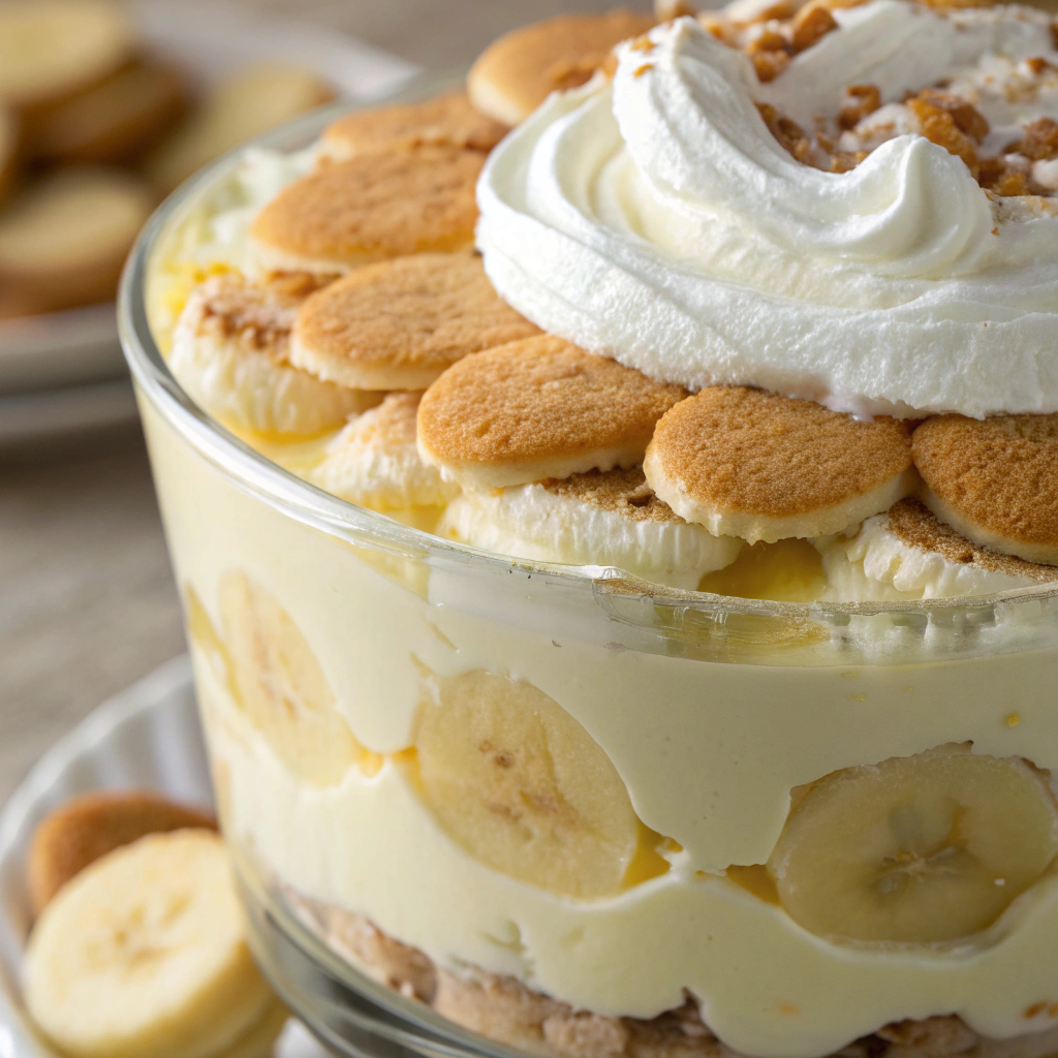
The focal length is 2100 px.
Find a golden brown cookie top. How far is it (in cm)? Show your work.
Position in the image: (775, 465)
Edges: (648, 456), (910, 473)
Apparent size = √((910 - 648)² + (473 - 456)²) = 263 px
Physical size ≈ 3.7 cm
Distance = focal length · physical size / apparent size = 2100 · 3.7 / 263 = 29.5 cm
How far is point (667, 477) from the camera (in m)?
0.296
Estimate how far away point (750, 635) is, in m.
0.281
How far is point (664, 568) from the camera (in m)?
0.295
